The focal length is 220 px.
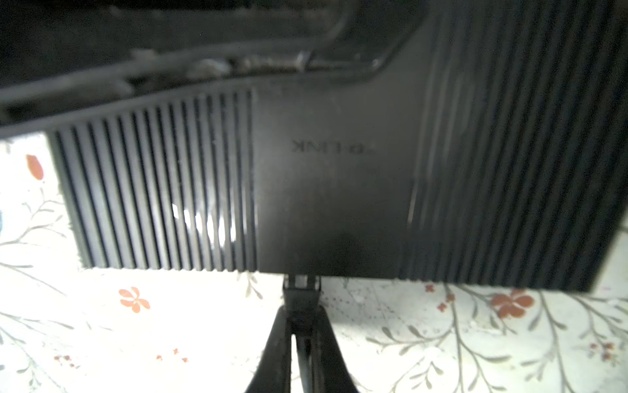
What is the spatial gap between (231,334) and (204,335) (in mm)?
13

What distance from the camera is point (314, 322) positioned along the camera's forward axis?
0.081 metres

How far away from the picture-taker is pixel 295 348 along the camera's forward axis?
0.070 metres

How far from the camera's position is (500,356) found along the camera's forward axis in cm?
9.8

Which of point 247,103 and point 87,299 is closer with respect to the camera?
point 247,103

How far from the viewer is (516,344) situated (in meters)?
0.096

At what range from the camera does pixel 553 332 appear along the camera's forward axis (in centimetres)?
9.3

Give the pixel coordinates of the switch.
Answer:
(322, 187)

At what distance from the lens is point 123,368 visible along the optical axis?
11.2 centimetres

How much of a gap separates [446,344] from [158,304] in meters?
0.130

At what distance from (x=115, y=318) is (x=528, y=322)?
0.183 m

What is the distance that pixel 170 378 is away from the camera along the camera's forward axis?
4.41 inches

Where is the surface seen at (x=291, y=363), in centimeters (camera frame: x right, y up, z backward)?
(-0.3, -4.7, -6.5)

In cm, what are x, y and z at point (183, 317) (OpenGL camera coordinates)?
(-5.4, -5.4, -10.1)

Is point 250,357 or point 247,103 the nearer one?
point 247,103

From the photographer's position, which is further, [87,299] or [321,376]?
[87,299]

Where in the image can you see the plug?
(300, 292)

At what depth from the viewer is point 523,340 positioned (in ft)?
0.312

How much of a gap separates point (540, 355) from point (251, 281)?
0.427 ft
